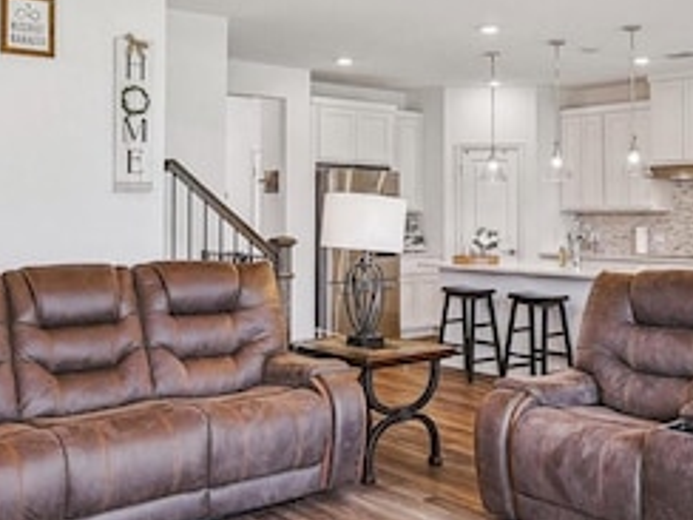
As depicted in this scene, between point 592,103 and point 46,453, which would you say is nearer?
point 46,453

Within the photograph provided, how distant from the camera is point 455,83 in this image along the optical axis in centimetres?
899

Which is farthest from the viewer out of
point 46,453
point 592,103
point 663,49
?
point 592,103

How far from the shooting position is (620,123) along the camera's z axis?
27.7 ft

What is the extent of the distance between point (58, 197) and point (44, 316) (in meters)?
0.80

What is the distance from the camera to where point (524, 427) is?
11.9 ft

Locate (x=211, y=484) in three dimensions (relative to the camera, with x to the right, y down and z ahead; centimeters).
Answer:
(-52, 87, 370)

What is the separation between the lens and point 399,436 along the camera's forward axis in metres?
5.33

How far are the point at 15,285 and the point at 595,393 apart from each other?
2.50 m

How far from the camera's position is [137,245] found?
4745 millimetres

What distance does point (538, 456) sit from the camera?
11.6 ft

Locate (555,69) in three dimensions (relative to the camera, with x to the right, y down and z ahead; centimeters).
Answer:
(194, -176, 804)

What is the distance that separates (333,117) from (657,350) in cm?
525

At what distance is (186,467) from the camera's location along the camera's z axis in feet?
11.8

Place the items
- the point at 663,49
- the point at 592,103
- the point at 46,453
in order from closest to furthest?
the point at 46,453 → the point at 663,49 → the point at 592,103

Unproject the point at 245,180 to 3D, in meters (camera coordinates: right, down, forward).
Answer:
(-0.84, -0.69, 7.61)

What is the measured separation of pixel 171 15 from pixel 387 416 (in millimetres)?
3121

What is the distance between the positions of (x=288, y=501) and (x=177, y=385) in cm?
70

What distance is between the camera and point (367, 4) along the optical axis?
561 centimetres

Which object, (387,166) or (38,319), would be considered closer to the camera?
(38,319)

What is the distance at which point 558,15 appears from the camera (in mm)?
5841

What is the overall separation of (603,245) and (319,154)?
3035 millimetres

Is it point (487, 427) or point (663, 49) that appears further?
point (663, 49)
